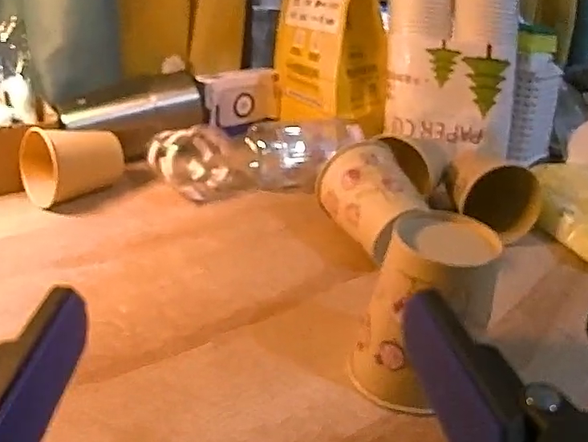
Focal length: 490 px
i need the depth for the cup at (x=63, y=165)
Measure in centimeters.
38.7
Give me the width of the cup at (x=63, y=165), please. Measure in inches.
2.3
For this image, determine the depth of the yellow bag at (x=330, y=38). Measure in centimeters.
51.6
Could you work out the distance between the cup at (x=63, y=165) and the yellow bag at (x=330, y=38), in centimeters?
30.8
